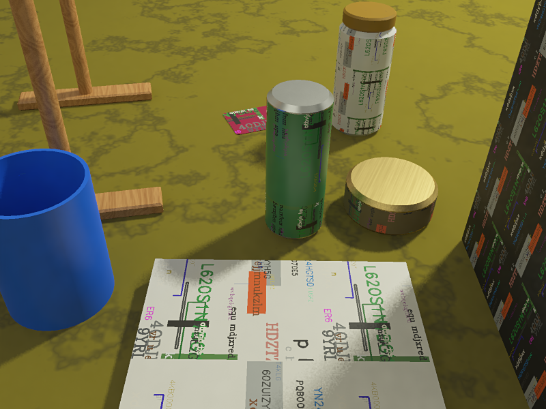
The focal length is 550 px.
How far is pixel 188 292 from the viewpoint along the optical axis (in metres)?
0.41

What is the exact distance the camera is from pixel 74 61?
65.6 centimetres

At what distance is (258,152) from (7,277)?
0.997 feet

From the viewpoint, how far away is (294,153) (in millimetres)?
434

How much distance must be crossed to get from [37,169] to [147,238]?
11.7cm

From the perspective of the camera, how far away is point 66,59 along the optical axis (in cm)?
79.2

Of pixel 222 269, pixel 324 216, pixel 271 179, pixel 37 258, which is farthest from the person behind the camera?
pixel 324 216

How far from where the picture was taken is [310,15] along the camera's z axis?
0.96 metres

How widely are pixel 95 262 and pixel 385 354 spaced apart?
0.22 meters

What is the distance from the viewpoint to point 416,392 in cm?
34.9

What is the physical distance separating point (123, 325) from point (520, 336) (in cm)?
28.6

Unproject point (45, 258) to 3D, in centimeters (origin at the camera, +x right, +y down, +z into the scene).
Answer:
(-15.2, 3.6, 36.7)

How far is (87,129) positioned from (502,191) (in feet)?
1.50

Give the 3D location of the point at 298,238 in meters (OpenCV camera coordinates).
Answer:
(0.023, 0.031, 0.495)

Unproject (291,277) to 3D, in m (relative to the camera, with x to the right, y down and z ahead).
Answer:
(0.014, 0.057, 0.427)

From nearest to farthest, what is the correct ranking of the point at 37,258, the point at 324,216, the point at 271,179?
1. the point at 37,258
2. the point at 271,179
3. the point at 324,216

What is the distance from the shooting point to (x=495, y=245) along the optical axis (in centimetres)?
42.4

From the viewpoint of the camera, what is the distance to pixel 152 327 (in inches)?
15.19

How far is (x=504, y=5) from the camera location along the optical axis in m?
1.02

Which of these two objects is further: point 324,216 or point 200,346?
point 324,216

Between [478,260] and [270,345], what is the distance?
0.647ft

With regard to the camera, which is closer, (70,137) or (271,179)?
(271,179)
